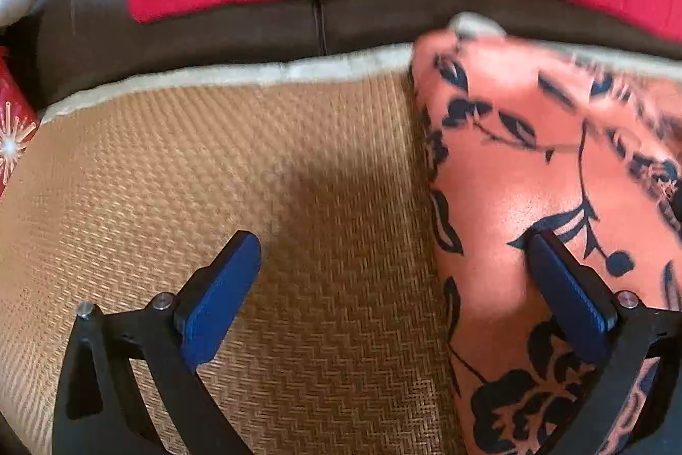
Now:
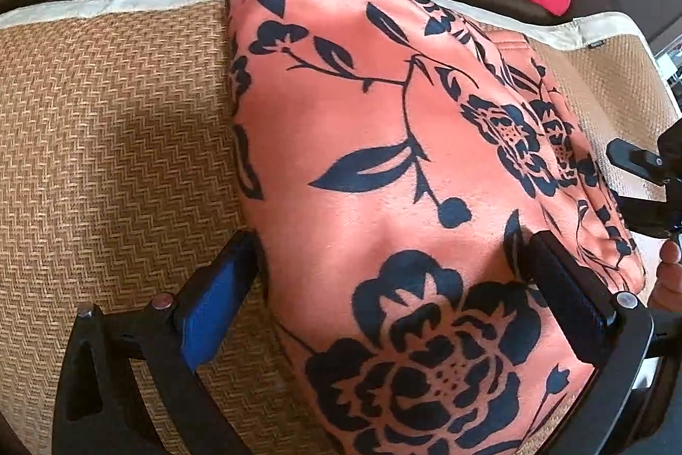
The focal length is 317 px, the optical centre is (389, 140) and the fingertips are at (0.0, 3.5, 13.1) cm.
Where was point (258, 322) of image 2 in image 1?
[430, 360]
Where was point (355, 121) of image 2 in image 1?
[542, 188]
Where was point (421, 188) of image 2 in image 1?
[591, 245]
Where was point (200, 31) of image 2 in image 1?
[385, 100]
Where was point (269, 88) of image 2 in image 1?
[464, 159]
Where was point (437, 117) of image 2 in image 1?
[607, 179]
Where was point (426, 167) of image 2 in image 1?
[596, 226]
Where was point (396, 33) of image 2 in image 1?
[567, 99]
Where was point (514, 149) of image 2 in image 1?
[672, 203]
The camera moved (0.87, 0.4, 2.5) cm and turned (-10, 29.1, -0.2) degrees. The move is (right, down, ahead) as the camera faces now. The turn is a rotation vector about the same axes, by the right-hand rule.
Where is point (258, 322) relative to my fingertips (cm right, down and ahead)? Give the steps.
Match in image 1: (430, 360)
Lens distortion: too large to triangulate
Depth by eye: about 12.5 cm
Right of the camera: about -6.3 cm
Down from the camera: about 8.7 cm
From the fingertips = (right, down, depth) - fingertips = (-6.3, 8.7, 12.5) - (0.0, 3.5, 13.1) = (-6.3, 5.2, -0.6) cm
Would the fingertips close on that exact spot? no
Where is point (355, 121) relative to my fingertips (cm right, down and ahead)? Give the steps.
Match in image 1: (542, 188)
Lens distortion: too large to triangulate
Depth by eye: about 11.6 cm
Right of the camera = (x - centre x) * depth / focal length = (355 - 389) * 11.6 / 317 = -1.2 cm
Down from the camera = (y - centre y) * depth / focal length = (121 - 140) * 11.6 / 317 = -0.7 cm
From the fingertips = (right, down, depth) - fingertips = (-1.2, -0.7, 11.6) - (0.0, 3.5, 13.1) = (-1.2, -4.2, -1.5) cm
Would the fingertips close on that exact spot? no
